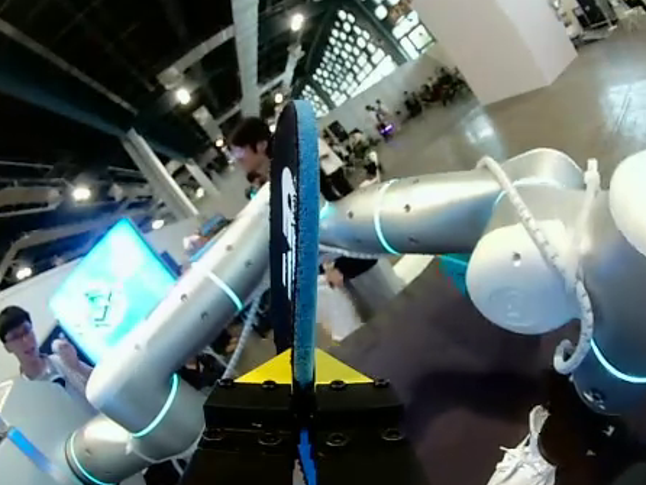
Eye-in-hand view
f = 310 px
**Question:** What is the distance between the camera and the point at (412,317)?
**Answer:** Roughly 92.1cm.

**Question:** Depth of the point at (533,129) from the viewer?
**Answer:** It's about 310.6cm away.

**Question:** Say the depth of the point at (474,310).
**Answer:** It's about 75.6cm away.

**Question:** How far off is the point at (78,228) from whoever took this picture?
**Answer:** I'd say 594.2cm.

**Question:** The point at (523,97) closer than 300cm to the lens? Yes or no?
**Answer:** No

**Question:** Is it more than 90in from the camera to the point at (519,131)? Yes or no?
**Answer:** Yes

